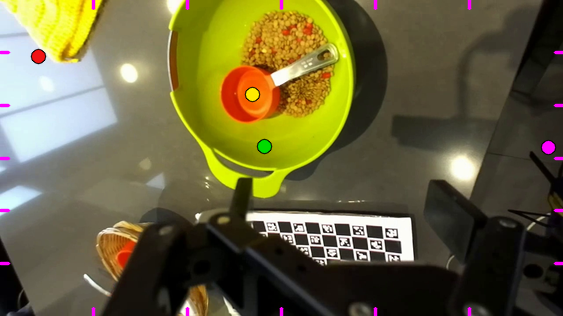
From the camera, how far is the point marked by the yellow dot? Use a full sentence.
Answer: As far as I can tell, the point marked by the yellow dot is 37.5 cm from the camera.
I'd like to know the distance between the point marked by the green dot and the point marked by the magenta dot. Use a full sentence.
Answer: The point marked by the green dot and the point marked by the magenta dot are 113.2 cm apart.
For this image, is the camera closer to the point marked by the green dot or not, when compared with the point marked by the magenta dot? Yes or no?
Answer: yes
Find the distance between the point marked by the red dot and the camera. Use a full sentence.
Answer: As far as I can tell, the point marked by the red dot is 50.7 cm from the camera.
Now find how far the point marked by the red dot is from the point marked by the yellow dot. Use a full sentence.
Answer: Measured in 3D, the distance from the point marked by the yellow dot to the point marked by the red dot is 38.2 cm.
